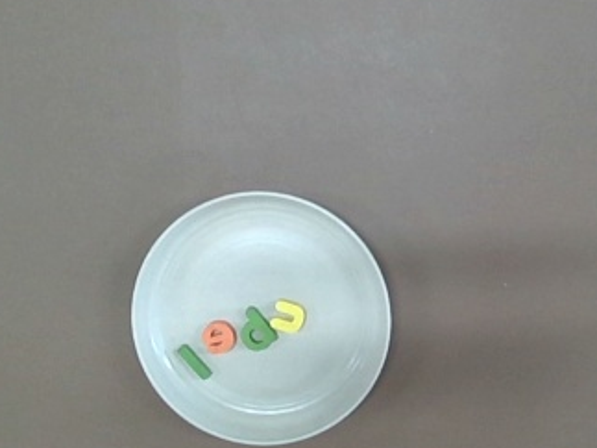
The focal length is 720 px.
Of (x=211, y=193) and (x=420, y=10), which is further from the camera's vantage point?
(x=211, y=193)

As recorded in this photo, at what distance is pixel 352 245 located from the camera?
0.541 m

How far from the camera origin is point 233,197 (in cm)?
53.9

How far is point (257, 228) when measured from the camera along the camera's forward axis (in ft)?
1.835

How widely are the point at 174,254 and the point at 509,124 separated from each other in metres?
0.275

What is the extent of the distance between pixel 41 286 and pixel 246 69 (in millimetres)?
238

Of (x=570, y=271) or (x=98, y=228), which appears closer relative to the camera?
(x=570, y=271)

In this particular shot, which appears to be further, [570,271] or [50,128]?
[50,128]

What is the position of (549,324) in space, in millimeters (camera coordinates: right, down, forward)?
(198, 79, 545)

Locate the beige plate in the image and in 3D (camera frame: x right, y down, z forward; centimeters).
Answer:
(268, 248), at (-2.2, 2.0, 56.1)

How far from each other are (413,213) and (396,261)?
0.040 metres

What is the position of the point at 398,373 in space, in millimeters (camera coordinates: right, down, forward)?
(80, 119, 564)

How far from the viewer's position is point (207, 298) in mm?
570

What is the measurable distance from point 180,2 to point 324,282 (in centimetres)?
23.8

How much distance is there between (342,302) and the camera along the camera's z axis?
21.99 inches

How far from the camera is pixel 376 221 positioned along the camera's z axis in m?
0.553

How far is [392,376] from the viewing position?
56.5 centimetres

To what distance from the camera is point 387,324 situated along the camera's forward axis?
1.761ft
